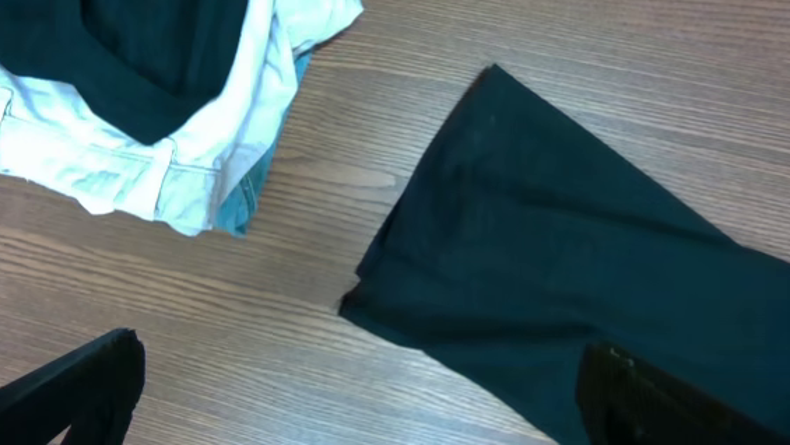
To look directly at the white garment at pixel 31,129, should a person sharing the camera's viewpoint turn right or left? Answer: left
If the camera had to dodge the black garment at pixel 540,256, which way should it dodge, left or right? Answer: left
